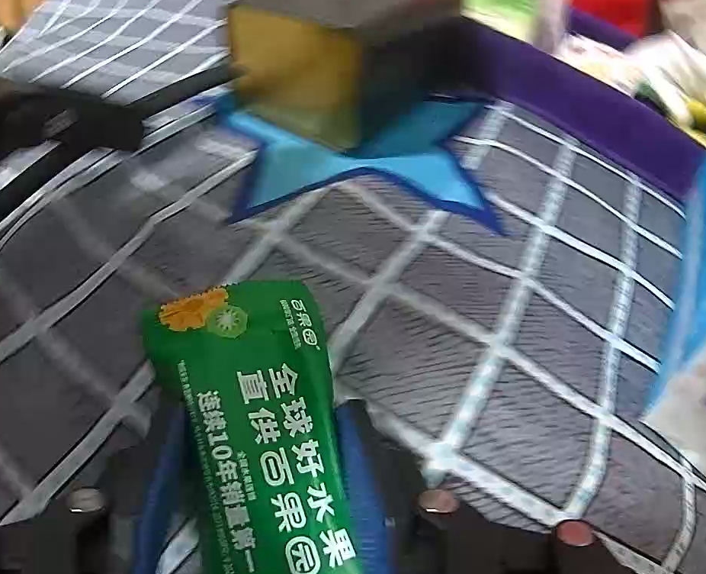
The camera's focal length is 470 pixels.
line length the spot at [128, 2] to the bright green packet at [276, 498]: 16.6 in
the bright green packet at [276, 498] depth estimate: 3.8 in
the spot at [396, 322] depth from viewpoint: 5.8 in
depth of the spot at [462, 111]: 9.6 in
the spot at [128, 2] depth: 12.9 in
